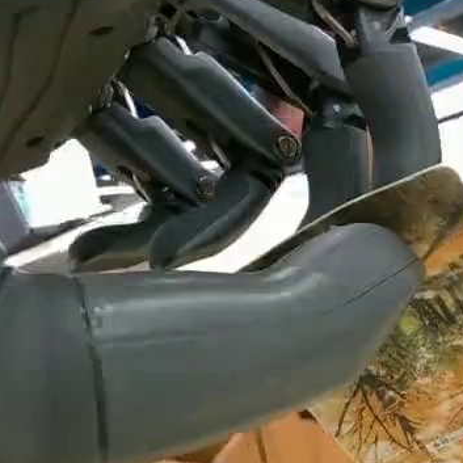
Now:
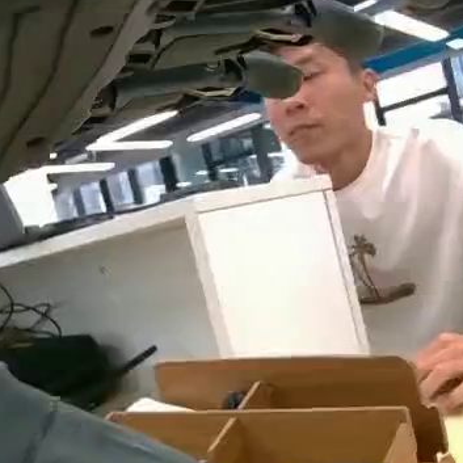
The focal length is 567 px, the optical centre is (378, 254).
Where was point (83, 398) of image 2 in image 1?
hidden
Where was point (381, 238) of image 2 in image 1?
hidden
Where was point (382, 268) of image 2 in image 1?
hidden
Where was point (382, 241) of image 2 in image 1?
hidden
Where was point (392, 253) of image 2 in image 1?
hidden
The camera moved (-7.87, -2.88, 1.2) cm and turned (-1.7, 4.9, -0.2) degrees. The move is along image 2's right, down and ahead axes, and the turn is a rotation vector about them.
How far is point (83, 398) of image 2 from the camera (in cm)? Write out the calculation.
Same point in image 1: hidden, so can't triangulate
Depth by eye ≈ 73.1 cm
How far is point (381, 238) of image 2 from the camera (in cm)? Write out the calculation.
Same point in image 1: hidden, so can't triangulate
Depth by eye ≈ 80.3 cm
